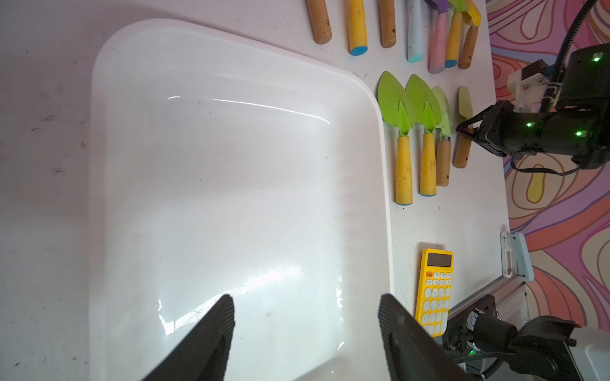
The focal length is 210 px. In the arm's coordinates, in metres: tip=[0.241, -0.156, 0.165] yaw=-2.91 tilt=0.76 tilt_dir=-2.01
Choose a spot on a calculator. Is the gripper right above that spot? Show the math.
Calculator: pixel (435, 275)
Going straight down, the gripper lands at: (235, 254)
Error right in the image ≈ 0.327 m
Error up in the image ≈ -0.064 m
Image right, in the arm's axes = (cos(yaw), sin(yaw)) = (cos(-2.91), sin(-2.91)) = (-0.973, -0.230)
Image up, in the arm's axes = (-sin(yaw), cos(yaw)) = (0.230, -0.973)
Move = error right * image right + error up * image up = 0.327 * (-0.973, -0.230) + (-0.064) * (0.230, -0.973) = (-0.333, -0.013) m
Target = tip + move = (0.241, -0.156) + (-0.333, -0.013) = (-0.092, -0.169) m
Length of the move = sqrt((-0.333)^2 + (-0.013)^2) = 0.333 m
Lined up (within 0.02 m)? 0.333 >= 0.02, so no
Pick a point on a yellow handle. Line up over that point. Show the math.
Yellow handle: pixel (403, 180)
Going straight down, the gripper lands at: (235, 254)
Error right in the image ≈ 0.244 m
Error up in the image ≈ 0.083 m
Image right, in the arm's axes = (cos(yaw), sin(yaw)) = (cos(-2.91), sin(-2.91)) = (-0.973, -0.230)
Image up, in the arm's axes = (-sin(yaw), cos(yaw)) = (0.230, -0.973)
Move = error right * image right + error up * image up = 0.244 * (-0.973, -0.230) + 0.083 * (0.230, -0.973) = (-0.218, -0.137) m
Target = tip + move = (0.241, -0.156) + (-0.218, -0.137) = (0.023, -0.293) m
Length of the move = sqrt((-0.218)^2 + (-0.137)^2) = 0.257 m
Lined up before moving (within 0.02 m)? 0.257 >= 0.02, so no
